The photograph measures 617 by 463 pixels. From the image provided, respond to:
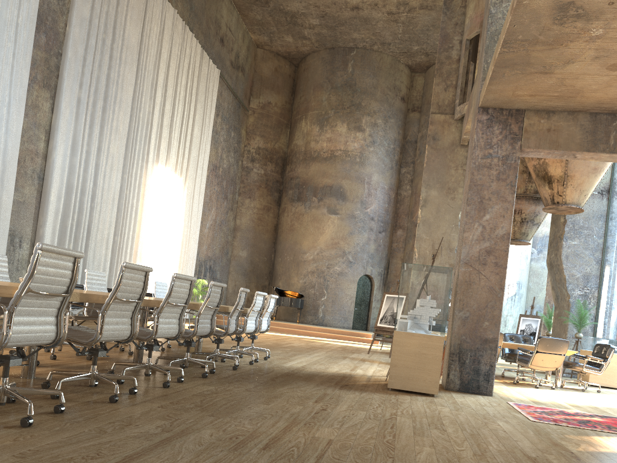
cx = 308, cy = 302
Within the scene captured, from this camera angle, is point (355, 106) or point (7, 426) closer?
point (7, 426)

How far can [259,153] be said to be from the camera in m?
22.3

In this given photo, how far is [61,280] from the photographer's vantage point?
10.5 feet

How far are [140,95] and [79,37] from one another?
8.59ft

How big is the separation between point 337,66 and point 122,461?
21.5 meters

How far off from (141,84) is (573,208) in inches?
418

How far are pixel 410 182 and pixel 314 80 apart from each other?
5787 millimetres

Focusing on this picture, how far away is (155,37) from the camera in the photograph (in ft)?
45.2

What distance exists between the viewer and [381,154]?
847 inches

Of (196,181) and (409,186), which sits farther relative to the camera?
(409,186)

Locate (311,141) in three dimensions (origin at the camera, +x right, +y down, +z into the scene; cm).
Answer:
(11, -661, 2164)

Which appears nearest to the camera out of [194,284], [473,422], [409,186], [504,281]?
[473,422]

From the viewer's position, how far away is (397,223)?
2258 cm

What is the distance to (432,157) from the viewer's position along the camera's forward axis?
14118 mm

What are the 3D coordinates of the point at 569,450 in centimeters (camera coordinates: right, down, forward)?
(202, 114, 409)

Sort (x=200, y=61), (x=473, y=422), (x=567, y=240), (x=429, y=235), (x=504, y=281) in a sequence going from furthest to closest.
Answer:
(x=200, y=61) > (x=429, y=235) > (x=567, y=240) > (x=504, y=281) > (x=473, y=422)

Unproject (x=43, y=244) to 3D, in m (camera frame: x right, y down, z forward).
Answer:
(-1.46, -0.32, 2.91)

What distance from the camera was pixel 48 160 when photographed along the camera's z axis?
10.5m

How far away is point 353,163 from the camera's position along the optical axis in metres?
21.1

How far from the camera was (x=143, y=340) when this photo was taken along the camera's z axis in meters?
4.62

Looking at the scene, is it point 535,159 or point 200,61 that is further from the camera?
point 200,61

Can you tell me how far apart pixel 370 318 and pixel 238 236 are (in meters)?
6.48

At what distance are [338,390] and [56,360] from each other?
3.02 meters
